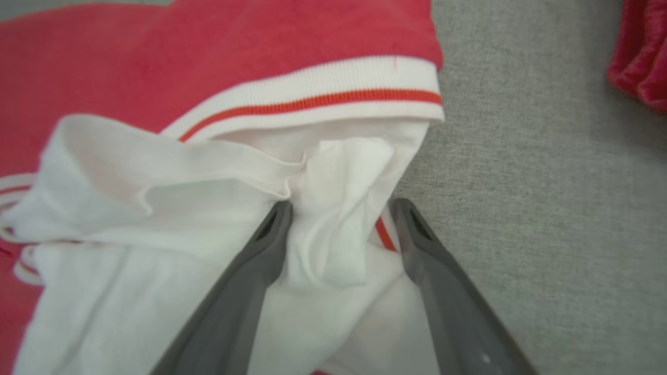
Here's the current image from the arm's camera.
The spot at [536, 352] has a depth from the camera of 0.090 meters.
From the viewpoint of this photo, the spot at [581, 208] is 0.095 meters away.
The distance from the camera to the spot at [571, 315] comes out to 0.091 meters.
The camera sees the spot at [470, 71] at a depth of 0.104 meters.
